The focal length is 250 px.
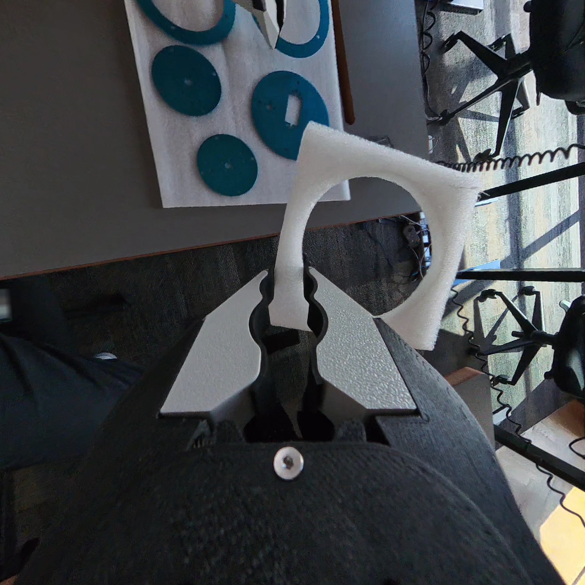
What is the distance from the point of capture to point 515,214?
163.3 cm

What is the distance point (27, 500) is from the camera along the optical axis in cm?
86.1

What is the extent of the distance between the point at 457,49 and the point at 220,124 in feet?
5.975

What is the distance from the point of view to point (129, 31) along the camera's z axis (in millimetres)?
286

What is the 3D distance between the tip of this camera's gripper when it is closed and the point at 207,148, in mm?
267

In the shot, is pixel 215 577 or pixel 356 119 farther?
pixel 356 119

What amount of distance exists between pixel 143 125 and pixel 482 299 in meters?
1.909

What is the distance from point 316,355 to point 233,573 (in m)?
0.050

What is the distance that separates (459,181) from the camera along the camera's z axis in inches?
5.74

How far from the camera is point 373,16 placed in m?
0.399

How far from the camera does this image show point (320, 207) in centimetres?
39.1

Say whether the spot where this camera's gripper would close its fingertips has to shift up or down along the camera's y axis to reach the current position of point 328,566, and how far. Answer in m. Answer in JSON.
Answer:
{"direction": "down", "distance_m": 0.056}

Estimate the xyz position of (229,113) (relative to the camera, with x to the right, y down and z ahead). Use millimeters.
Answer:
(-85, -241, 329)

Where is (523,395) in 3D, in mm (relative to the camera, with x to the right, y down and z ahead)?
(1710, 764, 1819)

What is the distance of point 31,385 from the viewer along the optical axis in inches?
16.13

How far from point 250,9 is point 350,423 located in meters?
0.427

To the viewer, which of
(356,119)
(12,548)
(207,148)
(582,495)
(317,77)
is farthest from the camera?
(582,495)

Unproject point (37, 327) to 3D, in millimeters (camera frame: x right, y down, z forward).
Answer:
(-511, 71, 492)

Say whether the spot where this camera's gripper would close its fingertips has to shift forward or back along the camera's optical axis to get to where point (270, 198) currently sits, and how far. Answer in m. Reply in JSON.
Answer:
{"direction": "forward", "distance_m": 0.205}

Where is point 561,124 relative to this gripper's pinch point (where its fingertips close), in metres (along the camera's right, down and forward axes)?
(1.895, -1.170, 1.575)

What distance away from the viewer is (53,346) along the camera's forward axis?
497mm

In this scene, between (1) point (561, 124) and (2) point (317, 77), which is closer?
(2) point (317, 77)

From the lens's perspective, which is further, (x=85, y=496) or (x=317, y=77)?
(x=317, y=77)

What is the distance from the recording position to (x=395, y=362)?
77 millimetres

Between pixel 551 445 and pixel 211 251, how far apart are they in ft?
9.840

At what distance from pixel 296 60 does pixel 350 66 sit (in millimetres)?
98

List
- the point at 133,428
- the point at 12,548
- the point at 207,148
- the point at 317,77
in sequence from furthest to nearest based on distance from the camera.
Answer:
the point at 12,548
the point at 317,77
the point at 207,148
the point at 133,428
